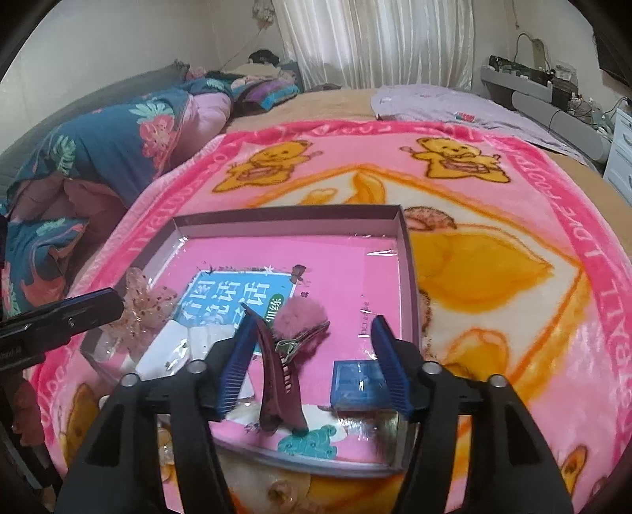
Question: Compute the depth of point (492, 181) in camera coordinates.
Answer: Roughly 0.302 meters.

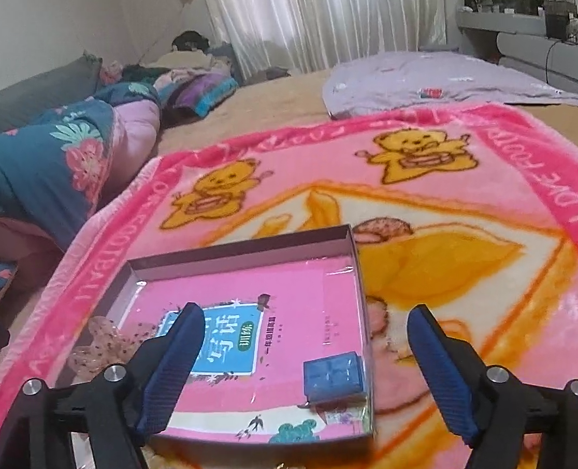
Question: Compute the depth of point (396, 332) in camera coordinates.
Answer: Roughly 0.258 meters.

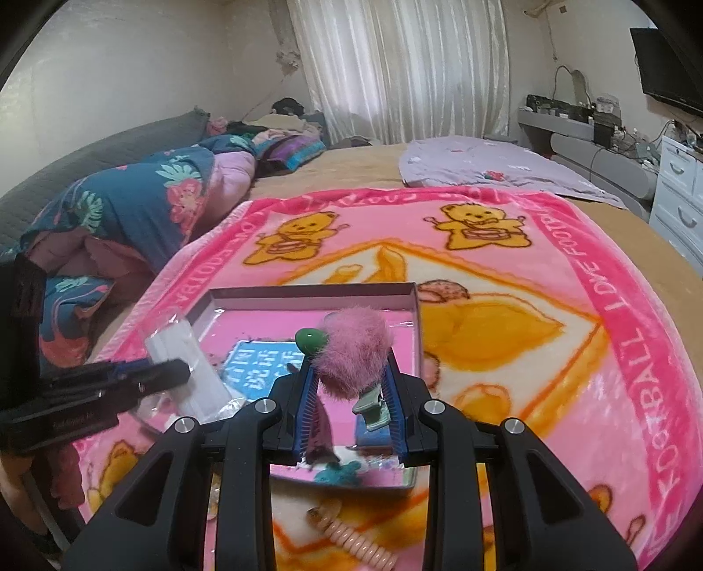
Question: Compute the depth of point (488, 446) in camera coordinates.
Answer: Roughly 0.062 meters.

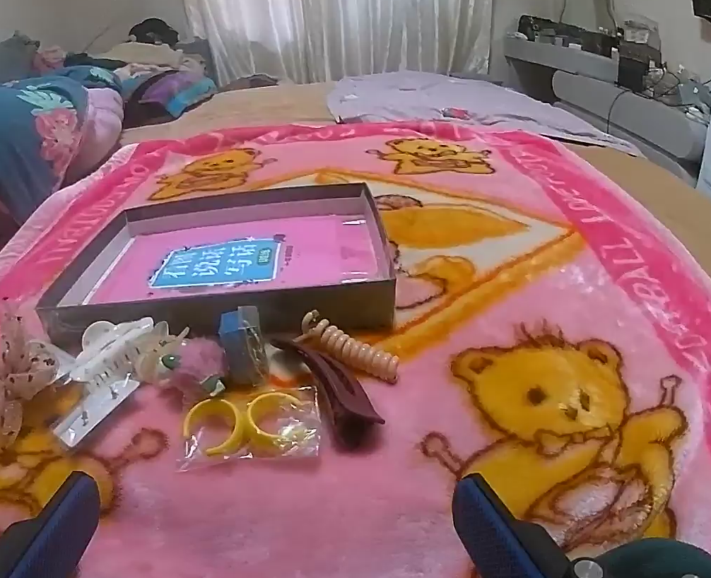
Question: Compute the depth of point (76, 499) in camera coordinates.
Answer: Roughly 0.082 meters.

